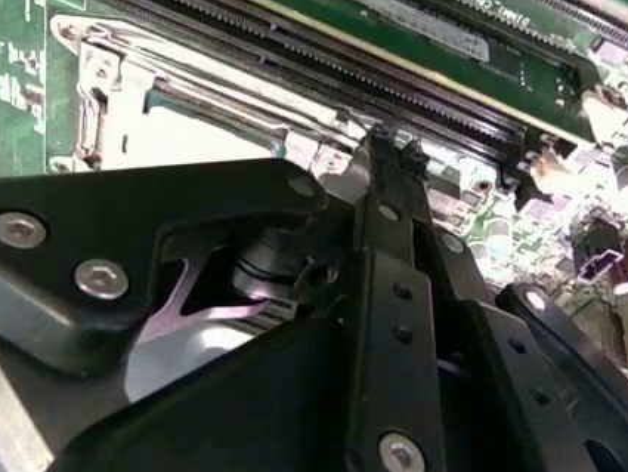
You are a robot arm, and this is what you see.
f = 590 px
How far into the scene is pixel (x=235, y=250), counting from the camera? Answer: 4.3 inches
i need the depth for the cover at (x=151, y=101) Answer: 6.6 inches
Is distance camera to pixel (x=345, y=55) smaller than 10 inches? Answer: Yes
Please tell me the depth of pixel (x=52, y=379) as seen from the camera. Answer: 2.8 inches
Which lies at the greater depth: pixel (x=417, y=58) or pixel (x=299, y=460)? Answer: Pixel (x=417, y=58)
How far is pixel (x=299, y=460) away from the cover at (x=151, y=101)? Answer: 5.0 inches
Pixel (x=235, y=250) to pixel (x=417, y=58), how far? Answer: 2.0 inches
